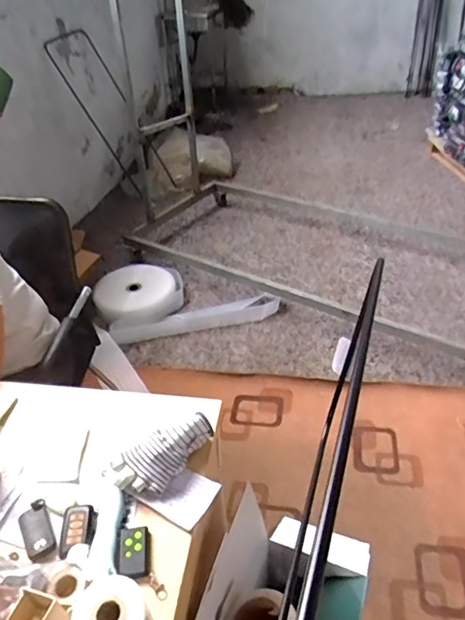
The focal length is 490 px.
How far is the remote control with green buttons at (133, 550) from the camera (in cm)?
63.5
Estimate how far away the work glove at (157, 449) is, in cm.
71.5
